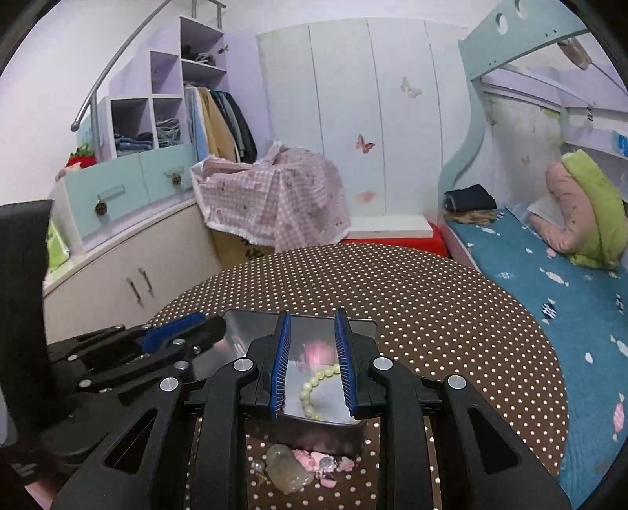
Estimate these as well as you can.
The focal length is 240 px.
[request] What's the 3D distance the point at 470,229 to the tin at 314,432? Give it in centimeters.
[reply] 138 centimeters
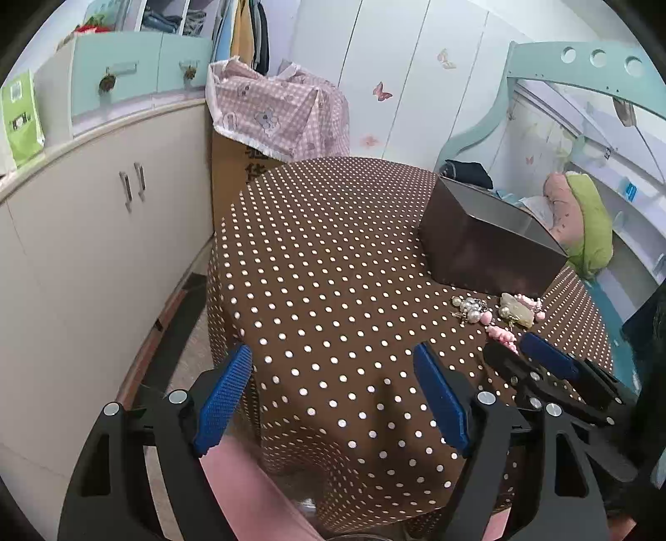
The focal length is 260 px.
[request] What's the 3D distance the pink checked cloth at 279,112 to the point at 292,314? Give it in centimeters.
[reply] 91 centimeters
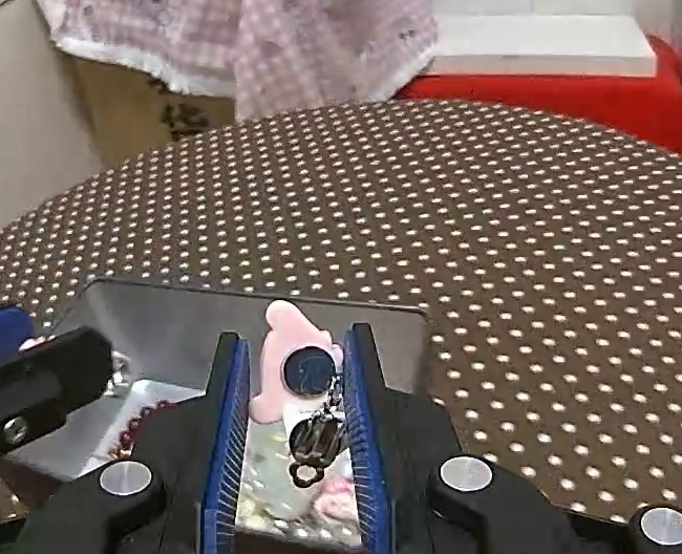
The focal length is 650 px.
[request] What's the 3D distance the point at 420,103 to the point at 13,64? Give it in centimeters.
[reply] 83 centimeters
